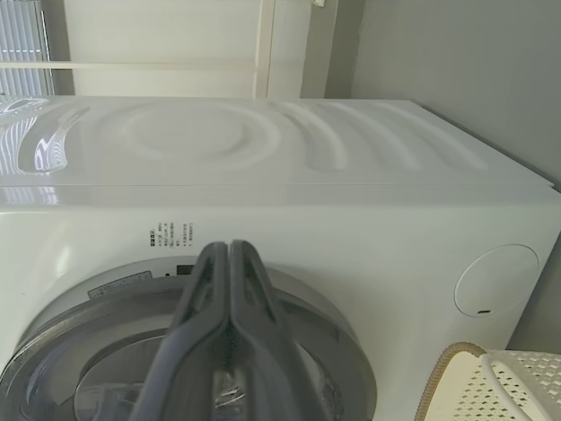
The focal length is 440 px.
Not the pixel distance, the real one: how far is pixel (206, 38) from pixel (360, 65)? Reply in plain English.
Answer:
roughly 398 millimetres
What's the depth of pixel (422, 119) in this frame? Reply in plain English.
Answer:
Somewhere near 670 millimetres.
Estimate the distance from the camera to pixel (360, 65). Reply in plain English.
Answer:
It's roughly 1124 millimetres from the lens.
